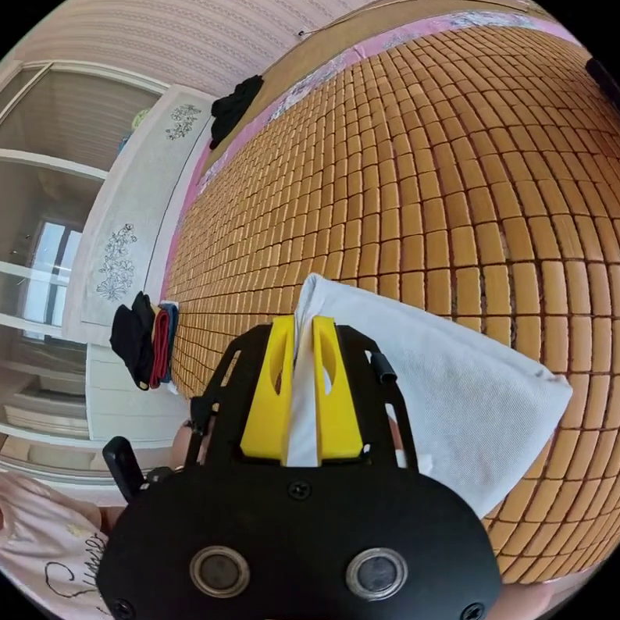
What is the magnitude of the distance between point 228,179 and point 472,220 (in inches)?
26.16

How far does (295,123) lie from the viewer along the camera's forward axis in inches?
14.77

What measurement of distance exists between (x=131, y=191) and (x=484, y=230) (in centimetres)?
133.9

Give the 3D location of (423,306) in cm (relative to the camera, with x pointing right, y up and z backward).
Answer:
(9.0, 0.3, -16.0)

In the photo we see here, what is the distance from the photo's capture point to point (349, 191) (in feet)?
0.786

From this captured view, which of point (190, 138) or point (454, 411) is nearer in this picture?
point (454, 411)

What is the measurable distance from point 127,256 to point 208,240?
2.128 feet

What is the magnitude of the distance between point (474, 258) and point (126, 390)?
142.2cm

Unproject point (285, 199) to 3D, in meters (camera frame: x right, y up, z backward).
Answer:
(-0.038, 0.178, -0.326)

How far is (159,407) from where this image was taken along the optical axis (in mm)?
1007

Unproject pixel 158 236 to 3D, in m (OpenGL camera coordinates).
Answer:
(-0.755, 0.372, -0.902)

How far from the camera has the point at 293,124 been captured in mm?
380

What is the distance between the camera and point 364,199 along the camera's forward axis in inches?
8.92

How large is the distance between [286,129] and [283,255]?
1.174 feet

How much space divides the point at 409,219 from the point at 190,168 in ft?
4.357

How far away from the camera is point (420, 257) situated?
0.168 meters

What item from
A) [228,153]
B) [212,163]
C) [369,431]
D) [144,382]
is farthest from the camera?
[212,163]

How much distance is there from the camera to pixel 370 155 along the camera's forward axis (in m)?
0.226

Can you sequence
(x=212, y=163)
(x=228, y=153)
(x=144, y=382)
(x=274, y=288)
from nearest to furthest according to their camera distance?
(x=274, y=288), (x=144, y=382), (x=228, y=153), (x=212, y=163)

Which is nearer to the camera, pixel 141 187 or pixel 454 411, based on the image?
pixel 454 411

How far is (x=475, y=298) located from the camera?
0.435ft

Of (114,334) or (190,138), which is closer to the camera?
(114,334)

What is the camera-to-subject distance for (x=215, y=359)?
0.378 m
